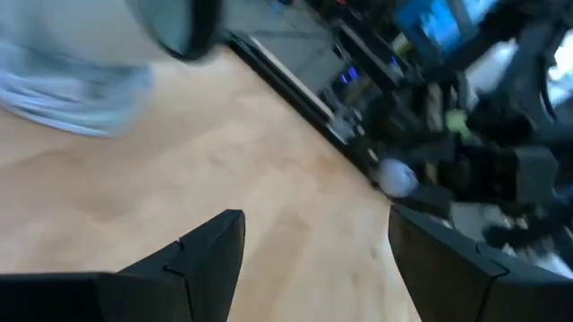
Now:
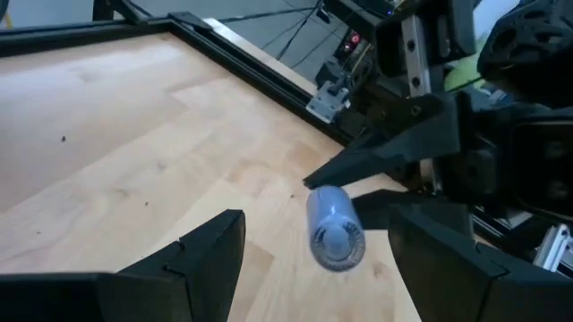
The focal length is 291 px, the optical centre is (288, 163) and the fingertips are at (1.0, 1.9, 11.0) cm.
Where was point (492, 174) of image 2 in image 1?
[467, 176]
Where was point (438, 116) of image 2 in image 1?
[444, 142]
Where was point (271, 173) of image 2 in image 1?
[303, 172]
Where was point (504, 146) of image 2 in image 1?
[473, 160]
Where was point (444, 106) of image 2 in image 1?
[447, 138]
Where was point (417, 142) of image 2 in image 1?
[430, 153]
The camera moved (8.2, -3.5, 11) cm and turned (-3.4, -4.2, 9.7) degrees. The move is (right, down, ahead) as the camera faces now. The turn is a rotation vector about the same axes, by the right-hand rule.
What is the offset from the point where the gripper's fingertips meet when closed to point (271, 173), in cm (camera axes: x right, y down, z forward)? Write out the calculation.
Same point in image 1: (303, 172)
Lens distortion: small
Corrected for the turn = (303, 172) rotated by (3.4, 4.2, -9.7) degrees = (324, 150)
Parallax in x = 324 - 271 = 53 px
Pixels from centre = 324 - 288 = 36 px
Depth = (focal length · move right - pixels from centre · move ahead) / parallax = (291 · 8.2 - 36 · 11) / 53 = (2386.2 - 396) / 53 = 1990.2 / 53 = 37.6 cm
Right of the camera = (x - centre x) · depth / focal length = (271 - 288) · 37.6 / 291 = -2.2 cm
Down from the camera = (y - centre y) · depth / focal length = (173 - 163) · 37.6 / 291 = 1.3 cm
From the fingertips = (right, down, depth) - fingertips = (-2.2, 1.3, 37.6) - (1.0, 1.9, 11.0) = (-3.2, -0.6, 26.6) cm
If I closed now, would that point be between the fingertips? no
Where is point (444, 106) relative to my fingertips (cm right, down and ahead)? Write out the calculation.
Same point in image 1: (447, 138)
Lens distortion: small, but the parallax is too slight for a reliable depth
Estimated depth ≈ 13.9 cm
Right of the camera = (x - centre x) · depth / focal length = (444 - 288) · 13.9 / 291 = 7.5 cm
Down from the camera = (y - centre y) · depth / focal length = (106 - 163) · 13.9 / 291 = -2.7 cm
From the fingertips = (right, down, depth) - fingertips = (7.5, -2.7, 13.9) - (1.0, 1.9, 11.0) = (6.5, -4.6, 2.9) cm
If I closed now, would that point be between the fingertips? no
